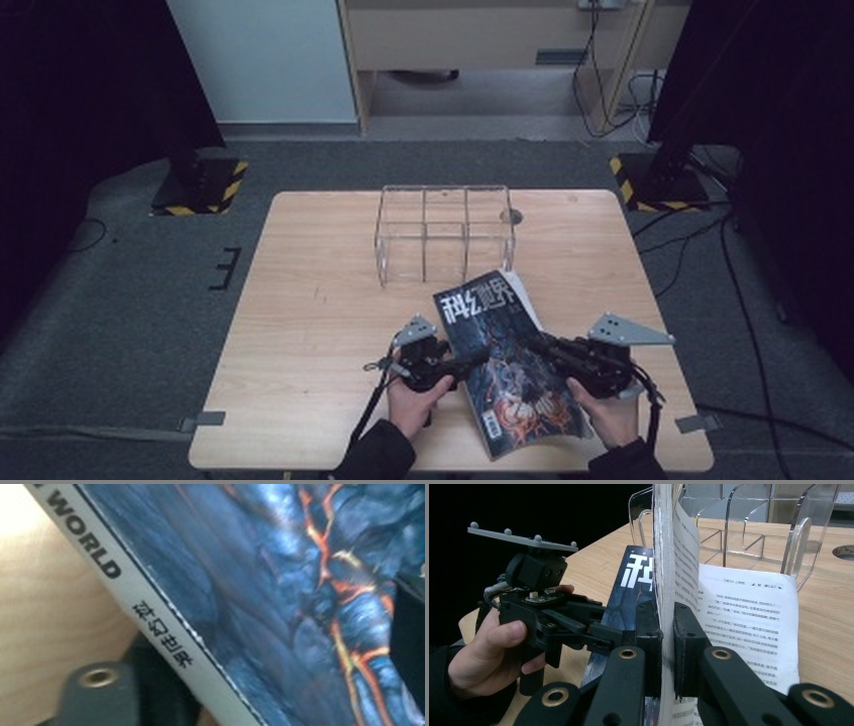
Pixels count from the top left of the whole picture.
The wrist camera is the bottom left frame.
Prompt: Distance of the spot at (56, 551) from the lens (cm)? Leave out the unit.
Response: 18.6

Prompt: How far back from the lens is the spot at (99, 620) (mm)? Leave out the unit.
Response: 172

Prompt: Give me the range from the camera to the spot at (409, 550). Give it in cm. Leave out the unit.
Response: 11.6

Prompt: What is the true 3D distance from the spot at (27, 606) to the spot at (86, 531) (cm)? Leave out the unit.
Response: 11.1

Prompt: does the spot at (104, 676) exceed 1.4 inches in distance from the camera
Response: yes

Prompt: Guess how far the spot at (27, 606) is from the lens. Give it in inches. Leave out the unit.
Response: 6.4

